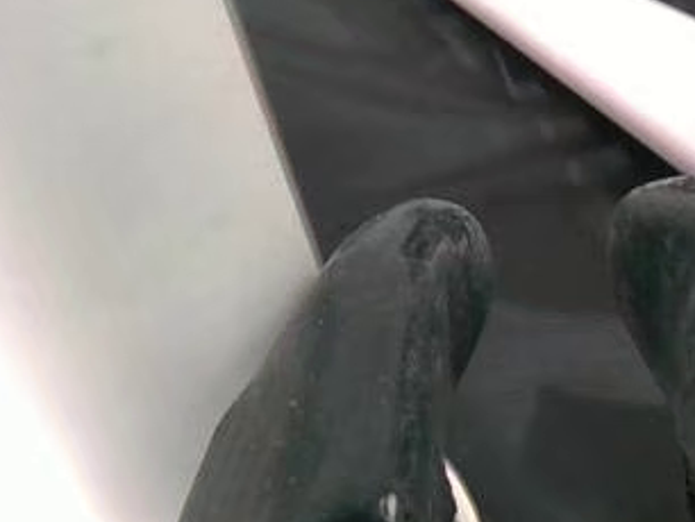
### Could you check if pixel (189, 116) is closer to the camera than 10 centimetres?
Yes.

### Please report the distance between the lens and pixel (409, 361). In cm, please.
Approx. 7 centimetres.

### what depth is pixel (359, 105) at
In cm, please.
Approx. 32 centimetres.

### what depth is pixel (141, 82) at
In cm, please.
Approx. 7 centimetres.

